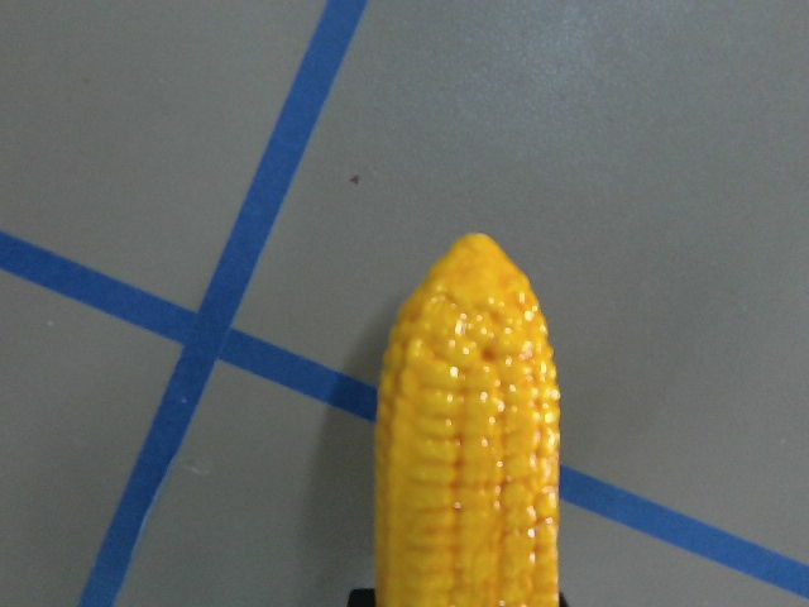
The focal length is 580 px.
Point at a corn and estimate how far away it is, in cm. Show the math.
Pixel: (468, 416)
Endpoints: (378, 420), (558, 420)
Apparent span = 558 - 378 = 180 px
Actual span ≈ 4.0 cm
Distance = focal length · actual span / apparent span = 580 · 4.0 / 180 = 12.9 cm
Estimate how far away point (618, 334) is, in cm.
16.9
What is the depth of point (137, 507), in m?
0.169
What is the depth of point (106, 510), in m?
0.169
